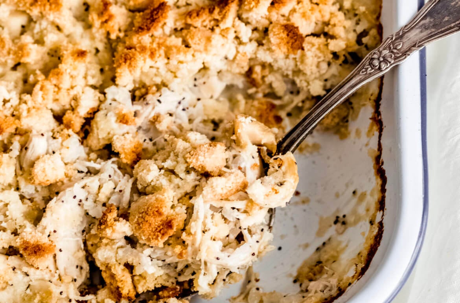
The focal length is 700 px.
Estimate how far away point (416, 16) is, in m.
0.31
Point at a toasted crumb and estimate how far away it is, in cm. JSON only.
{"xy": [154, 218], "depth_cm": 30.4}
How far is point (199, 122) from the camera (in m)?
0.34
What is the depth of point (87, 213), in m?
0.32
